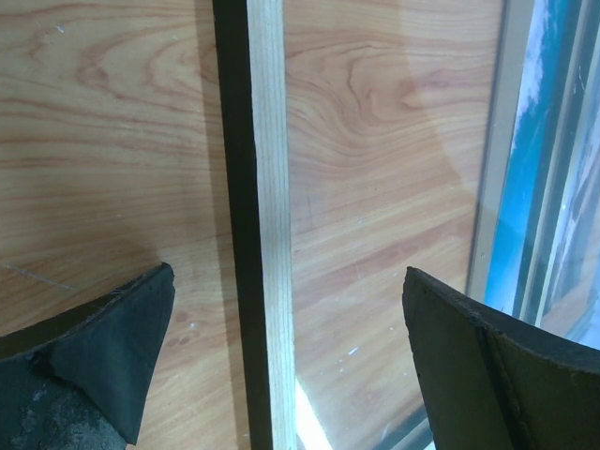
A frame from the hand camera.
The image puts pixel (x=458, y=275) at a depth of 32.1 centimetres.
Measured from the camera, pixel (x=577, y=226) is 50.1 centimetres away.
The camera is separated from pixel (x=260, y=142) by 14.0 centimetres.
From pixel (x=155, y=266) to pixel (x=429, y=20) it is 18.9 centimetres.
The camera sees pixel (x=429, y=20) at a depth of 21.9 centimetres.
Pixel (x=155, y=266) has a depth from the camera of 14.8 centimetres.
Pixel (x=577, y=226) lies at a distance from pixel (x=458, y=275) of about 28.4 centimetres.
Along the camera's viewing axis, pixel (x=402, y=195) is 24.3 centimetres out.
